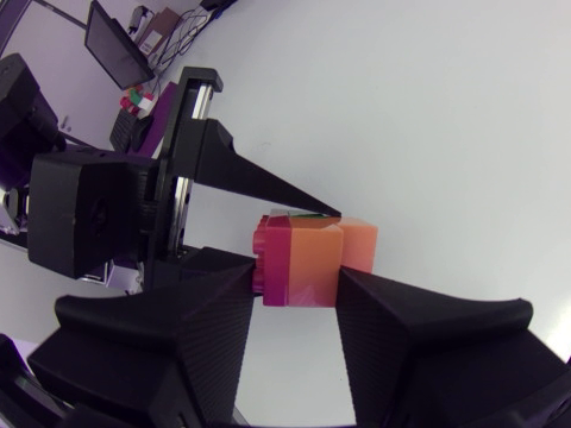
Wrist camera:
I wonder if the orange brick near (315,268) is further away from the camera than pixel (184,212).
no

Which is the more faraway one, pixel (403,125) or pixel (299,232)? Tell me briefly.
Pixel (403,125) is more distant.

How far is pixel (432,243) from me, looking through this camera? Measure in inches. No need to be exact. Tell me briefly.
Roughly 9 inches from the viewpoint.

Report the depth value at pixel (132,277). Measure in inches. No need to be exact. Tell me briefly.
Maybe 18 inches.

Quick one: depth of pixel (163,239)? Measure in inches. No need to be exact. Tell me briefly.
About 5 inches from the camera.

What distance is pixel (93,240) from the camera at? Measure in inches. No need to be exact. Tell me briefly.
Around 3 inches.

